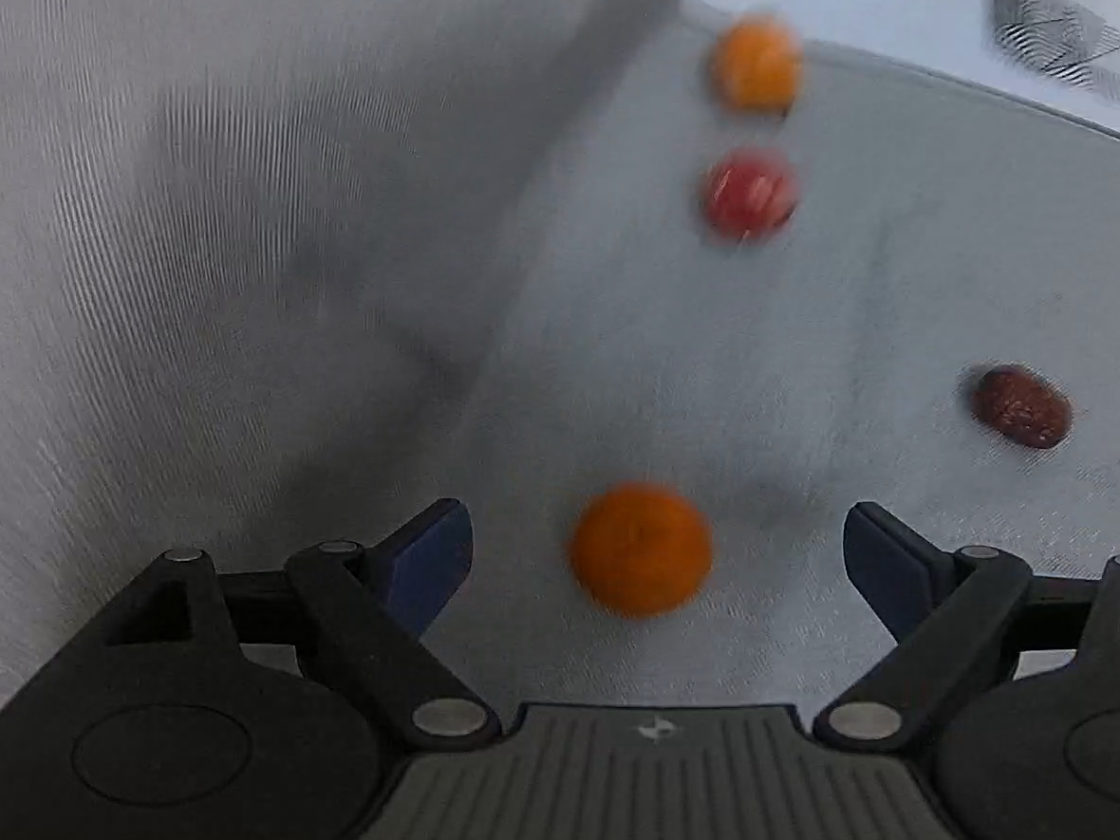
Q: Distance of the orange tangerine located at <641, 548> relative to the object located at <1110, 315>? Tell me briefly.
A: Somewhere around 20 cm.
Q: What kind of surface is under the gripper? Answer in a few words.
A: A plain grey surface
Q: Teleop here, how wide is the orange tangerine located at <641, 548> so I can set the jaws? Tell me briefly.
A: It's about 4 cm across.
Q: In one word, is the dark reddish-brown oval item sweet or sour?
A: Unknown
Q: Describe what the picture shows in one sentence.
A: A black two-fingered gripper is open around a round orange fruit on a grey surface, with another orange round item, a red round item and a wrinkled dark reddish-brown oval item further away.
